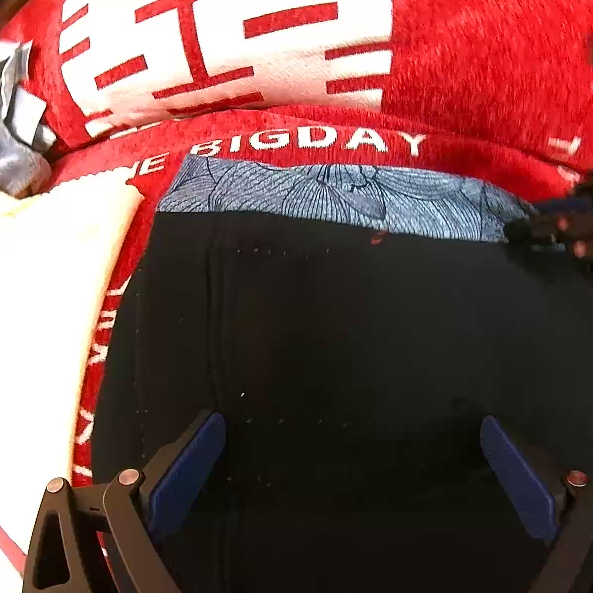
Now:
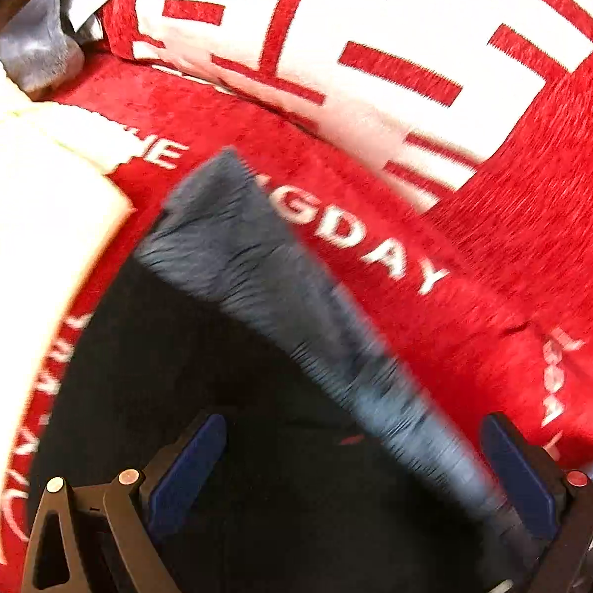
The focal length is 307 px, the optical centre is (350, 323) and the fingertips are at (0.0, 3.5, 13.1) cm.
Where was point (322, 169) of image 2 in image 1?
[281, 117]
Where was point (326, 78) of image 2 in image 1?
[245, 53]
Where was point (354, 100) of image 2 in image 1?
[272, 55]
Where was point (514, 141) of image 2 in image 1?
[398, 11]
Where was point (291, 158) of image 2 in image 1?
[254, 122]
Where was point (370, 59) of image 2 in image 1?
[265, 23]
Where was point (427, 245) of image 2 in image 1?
[399, 128]
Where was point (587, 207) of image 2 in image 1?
[486, 21]
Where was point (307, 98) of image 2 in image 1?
[240, 77]
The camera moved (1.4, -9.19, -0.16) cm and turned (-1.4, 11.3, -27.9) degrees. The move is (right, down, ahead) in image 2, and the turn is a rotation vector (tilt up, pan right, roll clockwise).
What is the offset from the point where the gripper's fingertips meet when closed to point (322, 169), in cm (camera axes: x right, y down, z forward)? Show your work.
Same point in image 1: (281, 117)
Lens distortion: too large to triangulate
Estimated depth: about 21.3 cm
Right of the camera: about -2.2 cm
Down from the camera: about -11.8 cm
From the fingertips = (right, down, depth) - fingertips = (-2.2, -11.8, 21.3) - (0.0, 3.5, 13.1) = (-2.2, -15.3, 8.2) cm
If I closed now, would that point be between the fingertips? no
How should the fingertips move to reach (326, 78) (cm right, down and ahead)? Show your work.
Same point in image 1: (245, 53)
Lens distortion: too large to triangulate
Estimated depth: about 16.7 cm
Right of the camera: about -1.7 cm
Down from the camera: about -17.5 cm
From the fingertips = (right, down, depth) - fingertips = (-1.7, -17.5, 16.7) - (0.0, 3.5, 13.1) = (-1.7, -21.0, 3.6) cm
If I closed now, would that point be between the fingertips? no
